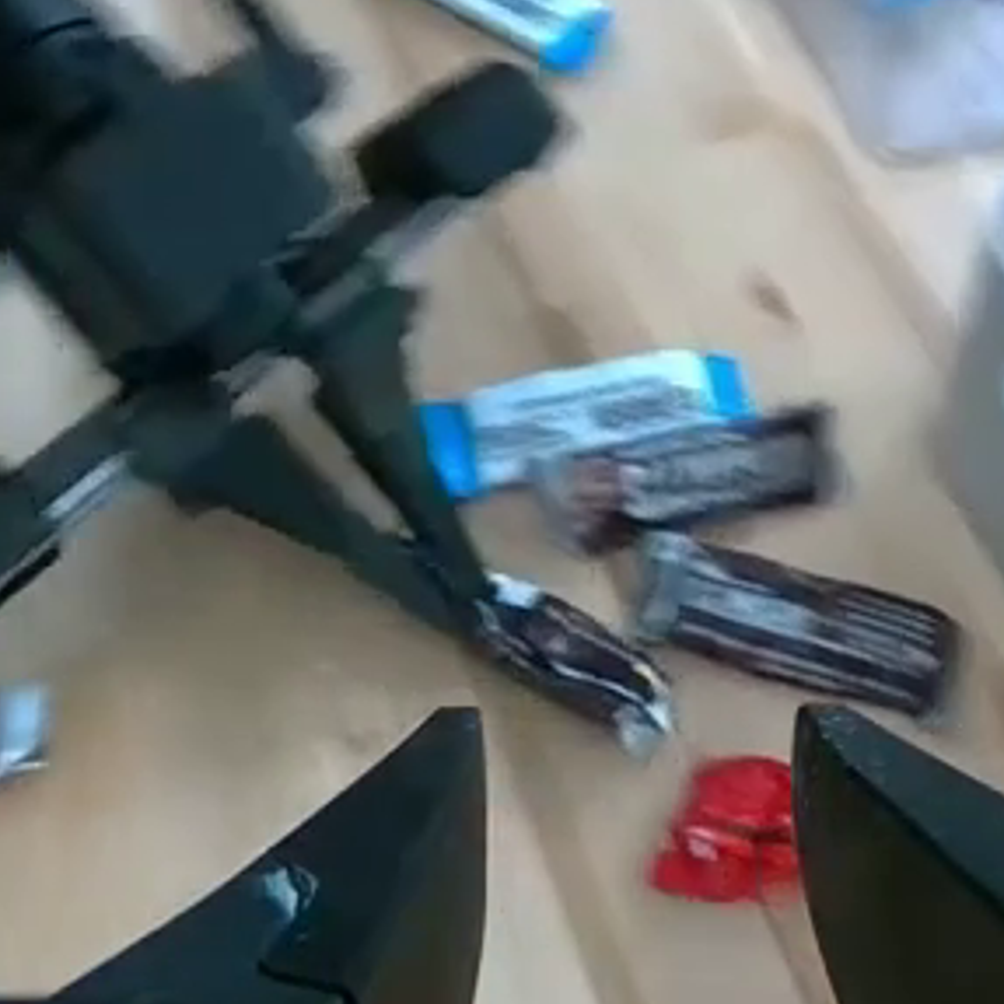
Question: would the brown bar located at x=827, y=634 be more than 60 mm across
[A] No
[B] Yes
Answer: [A]

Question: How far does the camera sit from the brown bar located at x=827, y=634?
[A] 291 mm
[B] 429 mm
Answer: [A]

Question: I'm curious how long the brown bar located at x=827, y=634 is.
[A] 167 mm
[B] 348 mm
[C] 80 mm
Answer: [C]

